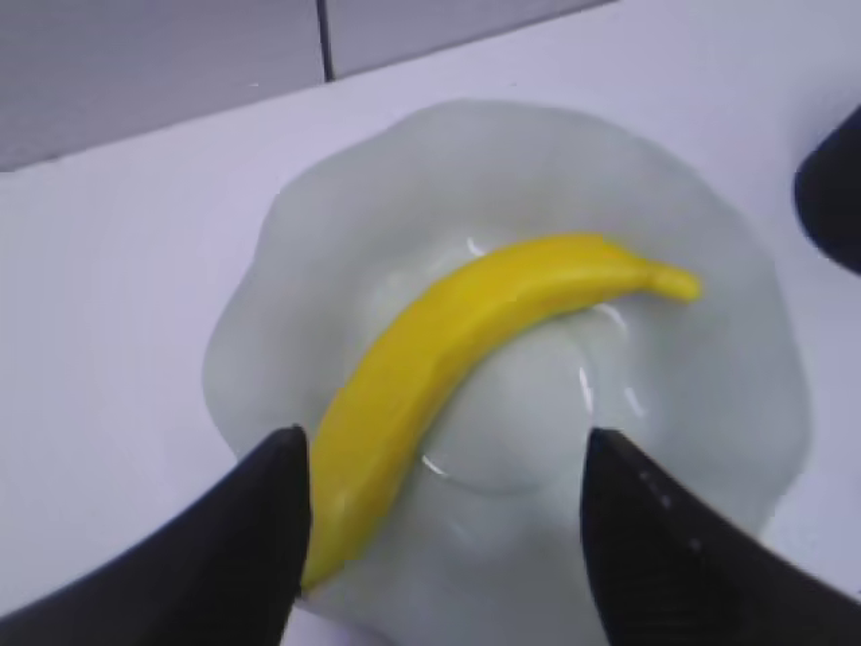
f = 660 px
Give the two-axis move, ignoring depth, that centers the gripper on the pale green plate at (700, 229).
About 104 millimetres to the right and 3 millimetres up.

What is the Euclidean distance from the gripper fingertips to the banana at (458, 337)?
127 millimetres in a straight line.

So how far away from us is the pale green plate at (700, 229) in this picture?
Roughly 266 millimetres.

